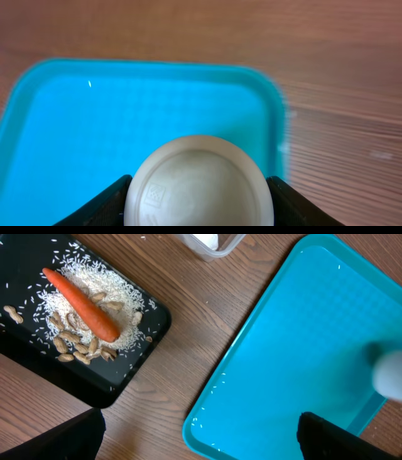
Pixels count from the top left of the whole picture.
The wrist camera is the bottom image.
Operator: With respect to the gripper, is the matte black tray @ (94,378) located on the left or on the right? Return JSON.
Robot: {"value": "left"}
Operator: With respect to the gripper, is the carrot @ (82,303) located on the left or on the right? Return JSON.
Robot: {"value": "left"}
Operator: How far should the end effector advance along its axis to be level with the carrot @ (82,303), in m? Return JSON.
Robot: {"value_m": 0.20}
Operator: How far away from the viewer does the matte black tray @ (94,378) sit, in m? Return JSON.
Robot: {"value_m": 0.33}
